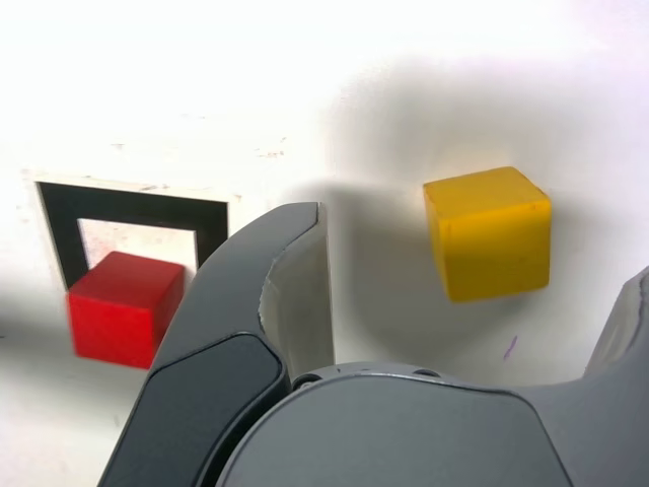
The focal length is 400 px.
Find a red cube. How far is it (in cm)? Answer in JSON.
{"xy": [123, 304], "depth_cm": 18.1}
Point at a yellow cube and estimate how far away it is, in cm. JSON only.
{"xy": [490, 217], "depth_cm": 14.6}
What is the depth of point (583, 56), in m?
0.154
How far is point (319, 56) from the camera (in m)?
0.160
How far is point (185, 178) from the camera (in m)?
0.190
